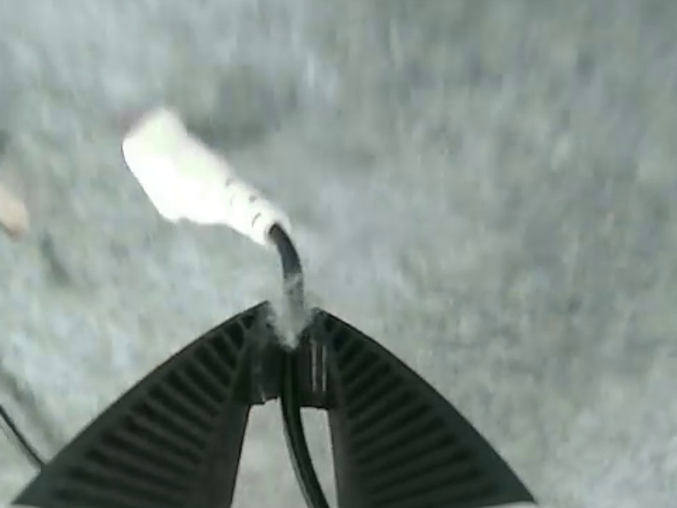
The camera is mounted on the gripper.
So is the two-prong plug @ (189, 179) further from the camera than 0.2 m, would you say? Answer yes or no. no
From where the camera sits, does the surface at (275, 355) lie nearer than the surface at (148, 75)? Answer yes or no. yes
how far away is the surface at (377, 59) from the camera in this shot
Measure in meters. Round it. Number only. 0.14
Give the depth of the surface at (586, 187) relative to the camera. Measure in meters. Round it. Number only. 0.16
What distance separates the surface at (642, 244) from the camera, in meters? Round it. Number only. 0.17
dist the surface at (148, 75) to the surface at (386, 142), in meters? Round it. Number only. 0.06
